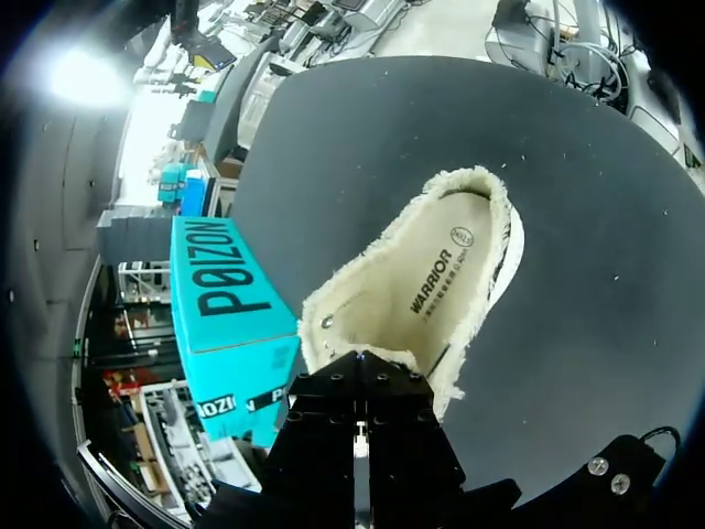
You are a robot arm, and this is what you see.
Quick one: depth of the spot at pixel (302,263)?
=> 30 centimetres
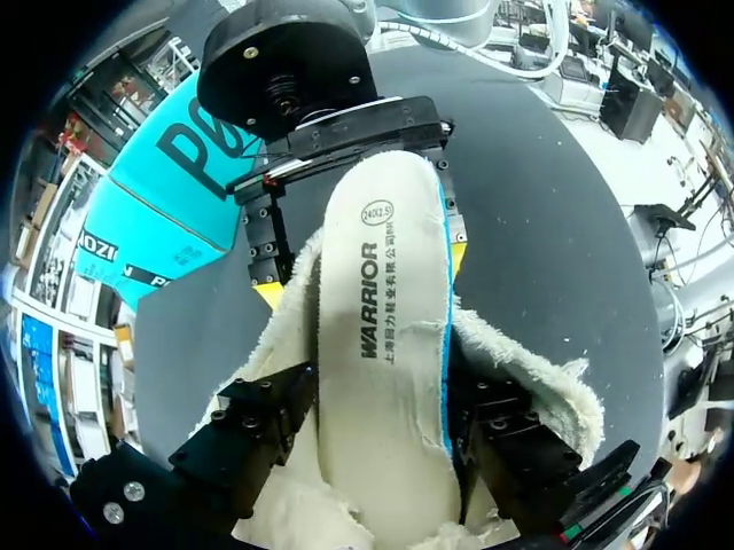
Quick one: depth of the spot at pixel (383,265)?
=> 11 centimetres
